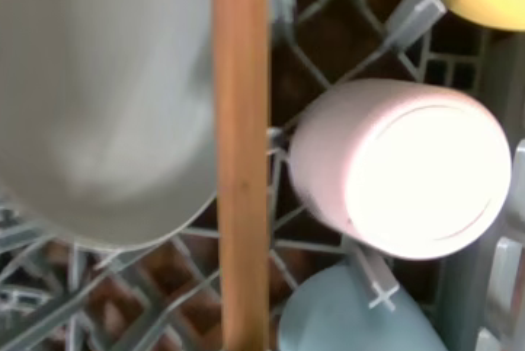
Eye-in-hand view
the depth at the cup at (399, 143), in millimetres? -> 150 mm.
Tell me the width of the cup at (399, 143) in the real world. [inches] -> Just about 2.2 in.
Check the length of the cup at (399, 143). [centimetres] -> Probably 8.6 cm.
